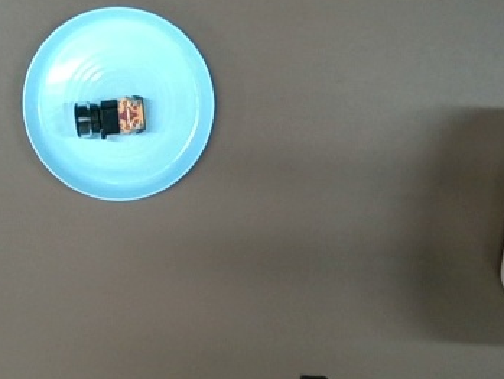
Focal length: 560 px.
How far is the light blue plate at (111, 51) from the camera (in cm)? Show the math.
Real size: about 18.6 cm
Edge pixels: (119, 7), (119, 200)
Size in pixels = 200 - 7 = 193 px
Distance = focal length * real size / size in pixels = 560 * 18.6 / 193 = 54.0 cm
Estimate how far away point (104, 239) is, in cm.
58.3
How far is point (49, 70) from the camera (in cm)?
54.3
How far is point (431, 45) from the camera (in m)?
0.564
